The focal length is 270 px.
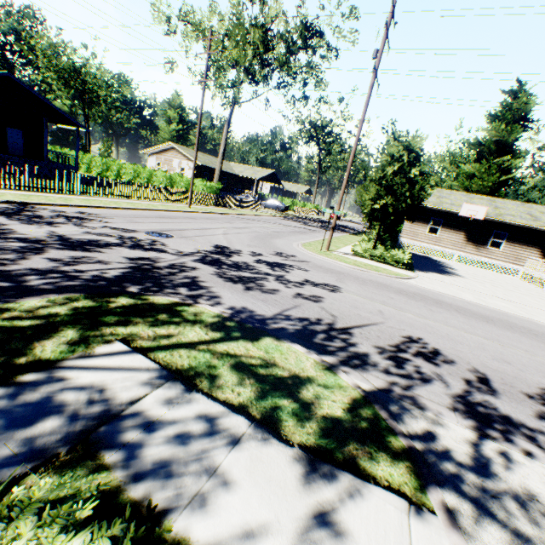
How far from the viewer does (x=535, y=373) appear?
6035 millimetres

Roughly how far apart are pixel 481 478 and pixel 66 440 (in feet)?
14.0

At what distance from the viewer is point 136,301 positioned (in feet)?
16.8

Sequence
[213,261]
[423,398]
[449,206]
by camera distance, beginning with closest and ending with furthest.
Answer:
[423,398], [213,261], [449,206]

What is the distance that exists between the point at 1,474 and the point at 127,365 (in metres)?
1.45

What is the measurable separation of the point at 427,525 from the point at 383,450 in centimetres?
72

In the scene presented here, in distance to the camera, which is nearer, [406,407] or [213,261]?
[406,407]

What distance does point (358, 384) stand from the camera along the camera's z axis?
168 inches

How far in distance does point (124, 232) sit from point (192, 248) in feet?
8.95

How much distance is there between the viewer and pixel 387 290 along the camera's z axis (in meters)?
10.2

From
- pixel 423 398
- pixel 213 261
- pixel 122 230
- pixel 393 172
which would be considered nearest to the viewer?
pixel 423 398

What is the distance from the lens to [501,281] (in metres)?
20.0

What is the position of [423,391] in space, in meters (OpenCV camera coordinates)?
(2.48, 1.95, 4.46)

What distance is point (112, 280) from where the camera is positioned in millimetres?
5992

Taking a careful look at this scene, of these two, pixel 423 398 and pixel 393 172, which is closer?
pixel 423 398

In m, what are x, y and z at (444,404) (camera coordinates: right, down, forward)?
(2.67, 2.05, 4.25)

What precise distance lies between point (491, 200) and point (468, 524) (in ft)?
106

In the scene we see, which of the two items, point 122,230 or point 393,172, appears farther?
point 393,172

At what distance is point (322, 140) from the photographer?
5666 centimetres

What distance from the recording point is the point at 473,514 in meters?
2.61

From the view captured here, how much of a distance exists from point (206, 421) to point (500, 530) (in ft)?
9.69

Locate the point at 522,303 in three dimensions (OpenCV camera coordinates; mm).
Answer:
(12439, 1547, 13562)

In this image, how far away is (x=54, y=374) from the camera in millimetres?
3102
